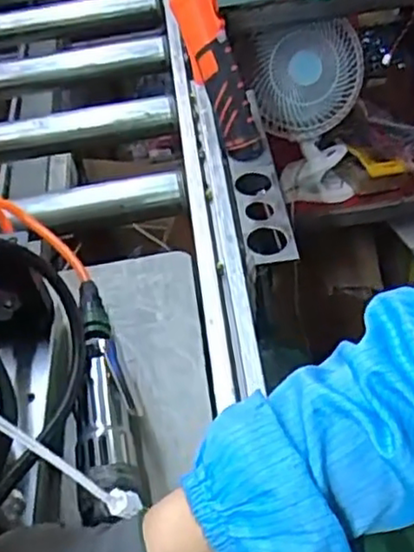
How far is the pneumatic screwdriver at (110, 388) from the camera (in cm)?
50.6
